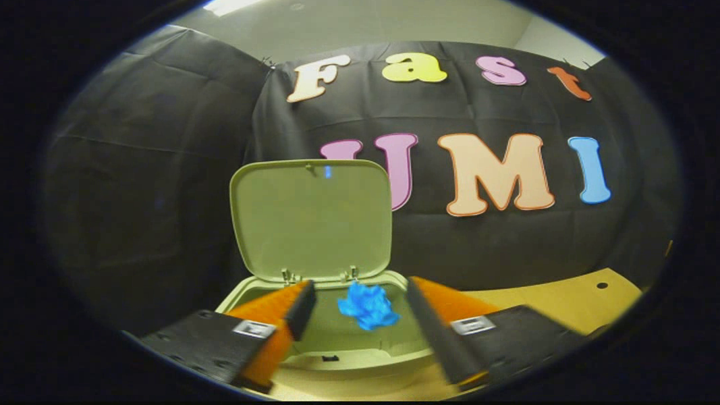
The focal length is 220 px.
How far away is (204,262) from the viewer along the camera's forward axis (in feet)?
1.744

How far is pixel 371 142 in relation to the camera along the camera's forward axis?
2.031 feet

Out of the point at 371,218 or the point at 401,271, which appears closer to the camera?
the point at 371,218

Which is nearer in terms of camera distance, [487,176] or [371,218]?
[371,218]

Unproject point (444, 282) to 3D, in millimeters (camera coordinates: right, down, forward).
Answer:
(288, 312, 640)

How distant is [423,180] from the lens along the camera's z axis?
22.96 inches

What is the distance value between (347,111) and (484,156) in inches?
18.30

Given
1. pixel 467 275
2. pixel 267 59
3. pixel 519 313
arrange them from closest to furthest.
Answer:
pixel 519 313 < pixel 467 275 < pixel 267 59

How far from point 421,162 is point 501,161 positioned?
23.8 cm

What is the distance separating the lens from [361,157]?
0.637m

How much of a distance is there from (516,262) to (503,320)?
2.154ft

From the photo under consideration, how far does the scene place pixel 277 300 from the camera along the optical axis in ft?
0.364

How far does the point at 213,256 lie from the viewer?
1.873ft

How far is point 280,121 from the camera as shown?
29.23 inches

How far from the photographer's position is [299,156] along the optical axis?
70.9 centimetres

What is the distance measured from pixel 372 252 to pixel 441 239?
16.27 inches

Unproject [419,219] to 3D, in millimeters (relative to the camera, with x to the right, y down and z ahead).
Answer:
(177, 57, 614)
